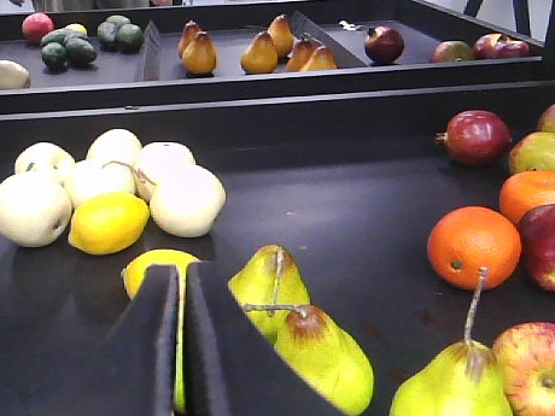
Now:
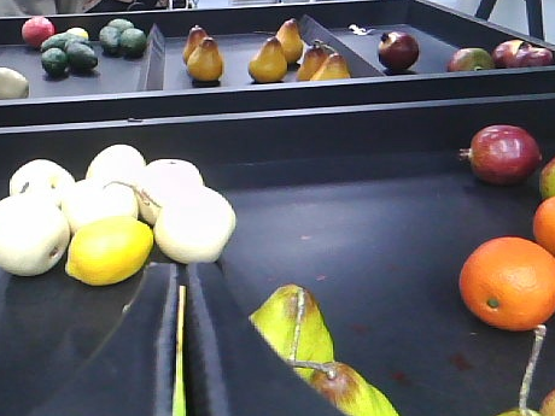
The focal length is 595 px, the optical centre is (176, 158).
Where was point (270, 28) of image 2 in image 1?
[262, 23]
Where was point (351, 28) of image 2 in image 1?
[341, 24]
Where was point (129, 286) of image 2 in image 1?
[126, 256]
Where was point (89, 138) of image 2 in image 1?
[89, 123]
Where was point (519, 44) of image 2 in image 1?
[498, 37]
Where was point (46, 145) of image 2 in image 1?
[48, 130]
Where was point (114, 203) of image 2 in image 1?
[112, 181]
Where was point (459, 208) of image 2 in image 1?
[433, 186]
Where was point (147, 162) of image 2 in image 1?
[143, 144]
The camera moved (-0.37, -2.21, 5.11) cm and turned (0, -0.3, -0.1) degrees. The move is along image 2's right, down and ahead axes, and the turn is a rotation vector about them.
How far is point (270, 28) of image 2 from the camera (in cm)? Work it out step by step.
Match in image 1: (262, 23)
Lens distortion: small
Without the rotation = (262, 23) rotated by (0, 0.3, 0.1) degrees = (265, 23)
Disparity in x = 265 − 270 = -5 px, too small to triangulate
Depth by eye ≈ 162.0 cm
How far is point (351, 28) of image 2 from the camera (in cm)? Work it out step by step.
Match in image 1: (341, 24)
Lens distortion: small
Without the rotation = (341, 24) rotated by (0, 0.3, 0.1) degrees = (345, 24)
Disparity in x = 345 − 351 = -6 px, too small to triangulate
Depth by eye ≈ 159.9 cm
